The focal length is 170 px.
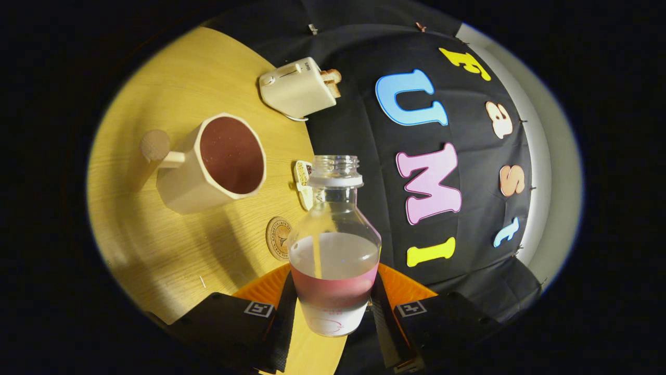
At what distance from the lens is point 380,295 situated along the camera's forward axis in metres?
0.086

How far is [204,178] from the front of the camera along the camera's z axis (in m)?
0.078

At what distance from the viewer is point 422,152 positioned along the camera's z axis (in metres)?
0.649

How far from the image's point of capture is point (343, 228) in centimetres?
9.3

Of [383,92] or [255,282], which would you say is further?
[383,92]

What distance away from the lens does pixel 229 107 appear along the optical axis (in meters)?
0.253

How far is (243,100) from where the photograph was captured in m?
0.302

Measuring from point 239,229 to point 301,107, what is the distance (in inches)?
16.97

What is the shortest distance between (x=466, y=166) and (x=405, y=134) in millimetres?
354

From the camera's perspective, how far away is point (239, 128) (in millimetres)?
124

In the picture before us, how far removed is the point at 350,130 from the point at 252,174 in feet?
2.003

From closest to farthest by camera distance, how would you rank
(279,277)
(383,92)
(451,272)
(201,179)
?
(201,179), (279,277), (383,92), (451,272)

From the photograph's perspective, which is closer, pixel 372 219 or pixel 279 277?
pixel 279 277

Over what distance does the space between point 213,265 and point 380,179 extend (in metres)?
0.664

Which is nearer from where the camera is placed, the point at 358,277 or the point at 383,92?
the point at 358,277

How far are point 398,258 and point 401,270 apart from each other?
10.2 cm

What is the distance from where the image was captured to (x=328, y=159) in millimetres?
89

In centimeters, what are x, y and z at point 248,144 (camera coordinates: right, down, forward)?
(-8.5, -5.5, 14.0)

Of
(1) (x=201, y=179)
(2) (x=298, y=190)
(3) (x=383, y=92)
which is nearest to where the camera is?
(1) (x=201, y=179)

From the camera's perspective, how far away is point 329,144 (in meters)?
0.693

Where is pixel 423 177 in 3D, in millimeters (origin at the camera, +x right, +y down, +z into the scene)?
(371, -82, 670)

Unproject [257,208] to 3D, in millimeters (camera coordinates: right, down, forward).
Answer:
(-137, 27, 266)

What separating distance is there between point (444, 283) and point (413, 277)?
0.259 m
